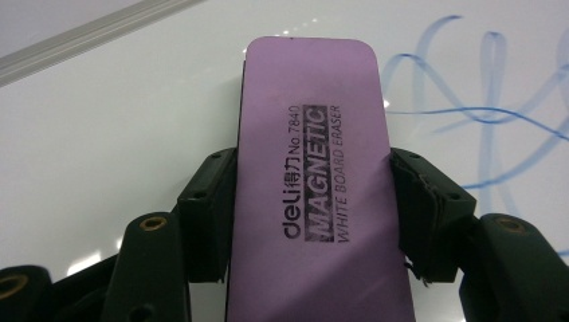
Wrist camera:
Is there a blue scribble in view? yep
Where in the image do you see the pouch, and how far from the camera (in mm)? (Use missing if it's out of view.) missing
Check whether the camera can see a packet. nope
